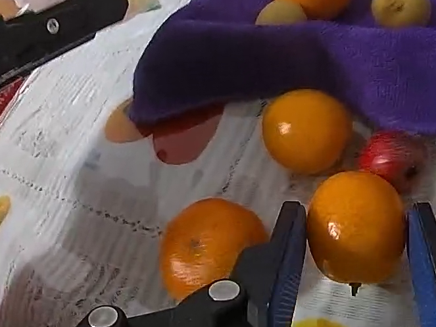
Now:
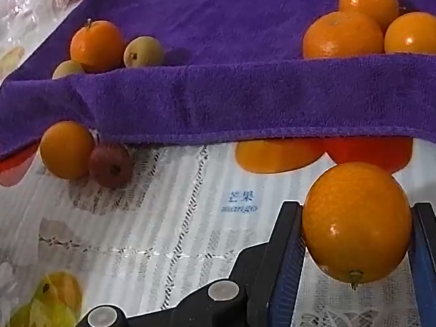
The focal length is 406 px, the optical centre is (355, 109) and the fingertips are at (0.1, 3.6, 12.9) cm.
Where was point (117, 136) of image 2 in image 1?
[401, 122]
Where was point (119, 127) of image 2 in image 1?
[410, 111]
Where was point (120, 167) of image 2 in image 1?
[417, 168]
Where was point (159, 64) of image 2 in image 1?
[434, 24]
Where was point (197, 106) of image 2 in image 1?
out of view
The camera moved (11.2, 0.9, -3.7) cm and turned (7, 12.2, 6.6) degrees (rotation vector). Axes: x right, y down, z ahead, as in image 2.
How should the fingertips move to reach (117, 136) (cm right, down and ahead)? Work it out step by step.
In image 1: (401, 122)
Lens distortion: too large to triangulate
Depth by eye ≈ 18.6 cm
Right of the camera ≈ -12.4 cm
Down from the camera ≈ 1.4 cm
From the fingertips = (right, down, depth) - fingertips = (-12.4, 1.4, 18.6) - (0.1, 3.6, 12.9) = (-12.5, -2.2, 5.7) cm
Between the fingers? no
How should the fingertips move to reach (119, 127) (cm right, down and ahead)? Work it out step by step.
In image 1: (410, 111)
Lens distortion: too large to triangulate
Depth by eye ≈ 18.6 cm
Right of the camera ≈ -12.3 cm
Down from the camera ≈ 1.0 cm
From the fingertips = (right, down, depth) - fingertips = (-12.3, 1.0, 18.6) - (0.1, 3.6, 12.9) = (-12.4, -2.6, 5.7) cm
Between the fingers? no
